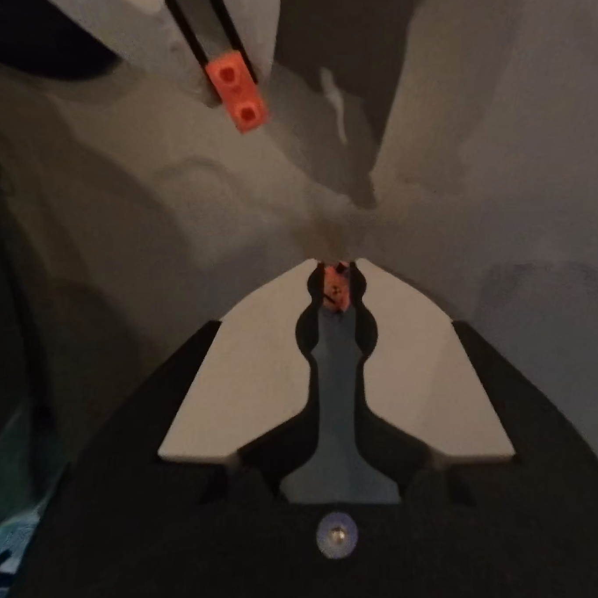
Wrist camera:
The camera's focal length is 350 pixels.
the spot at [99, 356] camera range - 22.2 cm
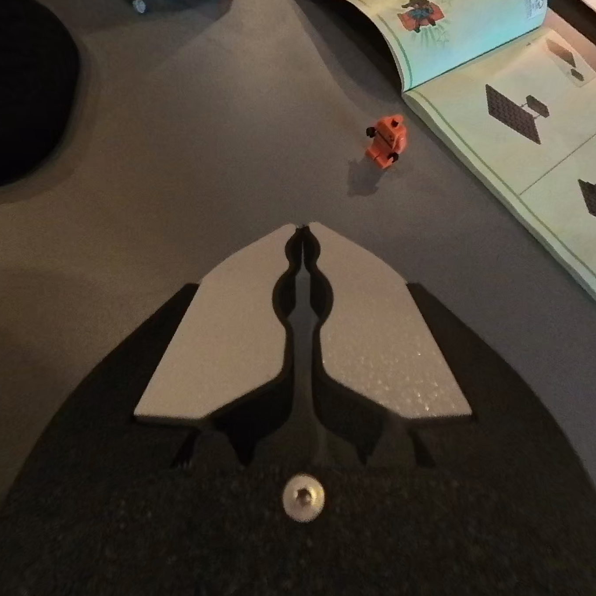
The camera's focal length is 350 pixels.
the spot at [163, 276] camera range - 16.7 cm
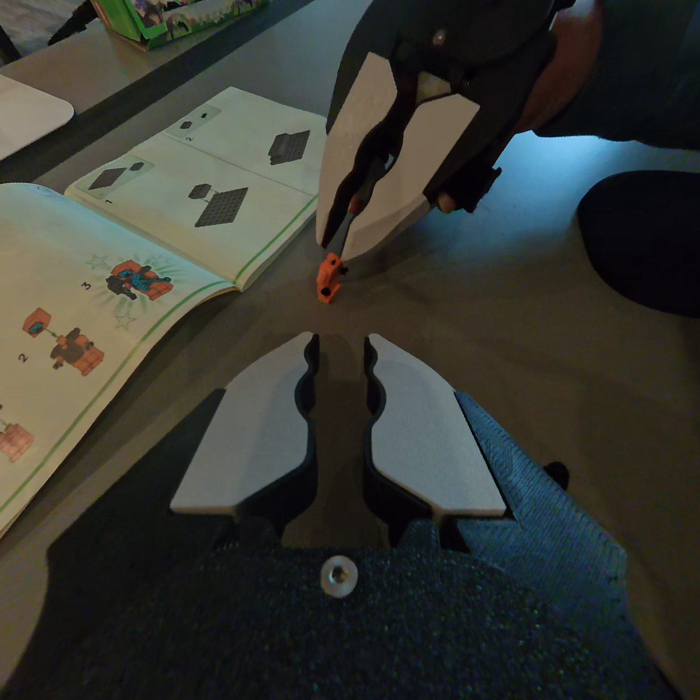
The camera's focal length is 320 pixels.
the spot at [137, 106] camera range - 31.4 cm
